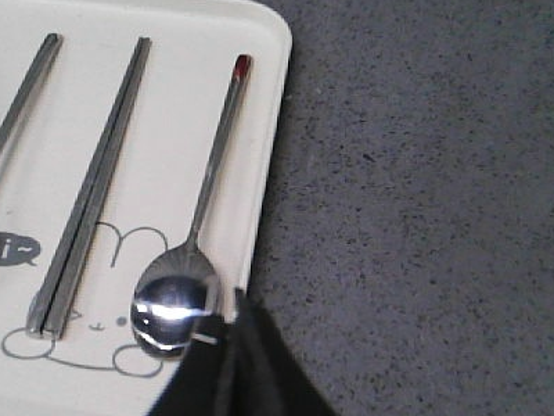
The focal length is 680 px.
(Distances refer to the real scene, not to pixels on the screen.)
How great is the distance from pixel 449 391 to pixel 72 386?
0.483 feet

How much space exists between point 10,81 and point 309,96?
0.539 feet

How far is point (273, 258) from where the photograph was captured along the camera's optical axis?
30.8 cm

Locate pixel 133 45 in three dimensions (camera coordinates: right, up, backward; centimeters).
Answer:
(-8.2, 9.3, -38.3)

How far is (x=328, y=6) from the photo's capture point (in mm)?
415

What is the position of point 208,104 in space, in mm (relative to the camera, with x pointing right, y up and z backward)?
(-36, 55, -359)

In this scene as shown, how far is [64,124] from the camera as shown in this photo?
0.347m

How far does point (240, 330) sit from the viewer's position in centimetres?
10.6

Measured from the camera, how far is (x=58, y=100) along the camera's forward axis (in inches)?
14.03

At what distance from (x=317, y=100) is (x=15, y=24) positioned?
18.4 cm

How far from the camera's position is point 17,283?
29.2 cm

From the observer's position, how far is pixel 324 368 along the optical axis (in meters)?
0.279

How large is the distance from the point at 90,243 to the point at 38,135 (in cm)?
7.5

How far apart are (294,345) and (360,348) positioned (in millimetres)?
27

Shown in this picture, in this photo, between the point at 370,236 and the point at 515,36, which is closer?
the point at 370,236

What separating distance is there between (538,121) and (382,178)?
9.2cm

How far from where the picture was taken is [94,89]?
362mm

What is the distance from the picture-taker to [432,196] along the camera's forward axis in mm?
333

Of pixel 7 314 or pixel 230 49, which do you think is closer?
pixel 7 314

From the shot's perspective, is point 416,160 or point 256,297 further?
point 416,160

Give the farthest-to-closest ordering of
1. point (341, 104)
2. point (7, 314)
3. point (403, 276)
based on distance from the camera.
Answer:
point (341, 104)
point (403, 276)
point (7, 314)

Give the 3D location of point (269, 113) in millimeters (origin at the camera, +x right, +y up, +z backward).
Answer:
(-4, 49, -353)

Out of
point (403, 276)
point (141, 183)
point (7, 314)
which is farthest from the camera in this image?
point (141, 183)
